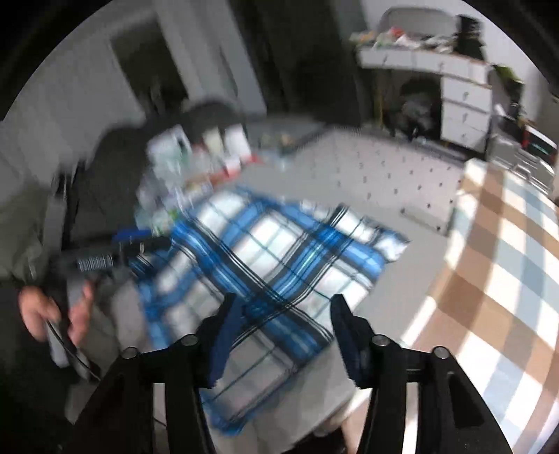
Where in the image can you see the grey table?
(401, 265)

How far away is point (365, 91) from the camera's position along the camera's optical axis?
1.213 meters

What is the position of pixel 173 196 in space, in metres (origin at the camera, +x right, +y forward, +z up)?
(-0.338, 0.590, 0.132)

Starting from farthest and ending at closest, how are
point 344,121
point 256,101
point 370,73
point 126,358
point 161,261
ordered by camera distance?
point 256,101
point 344,121
point 370,73
point 161,261
point 126,358

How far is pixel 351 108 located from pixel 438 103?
655 millimetres

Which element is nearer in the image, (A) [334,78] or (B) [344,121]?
(A) [334,78]

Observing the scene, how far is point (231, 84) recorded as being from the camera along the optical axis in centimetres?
184.4

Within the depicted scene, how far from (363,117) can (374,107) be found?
0.428ft

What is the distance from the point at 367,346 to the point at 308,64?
180.5 centimetres

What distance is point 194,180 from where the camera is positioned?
1.975 feet

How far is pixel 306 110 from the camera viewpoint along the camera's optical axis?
1.645 meters

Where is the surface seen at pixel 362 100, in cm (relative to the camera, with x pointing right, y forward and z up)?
(56.8, 125.5, 101.2)

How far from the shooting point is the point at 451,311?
0.594ft

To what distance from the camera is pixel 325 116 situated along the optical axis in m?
1.573

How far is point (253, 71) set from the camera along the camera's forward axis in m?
1.580

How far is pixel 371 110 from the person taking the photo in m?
1.354

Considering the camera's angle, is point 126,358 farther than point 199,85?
No

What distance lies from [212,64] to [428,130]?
212.1cm
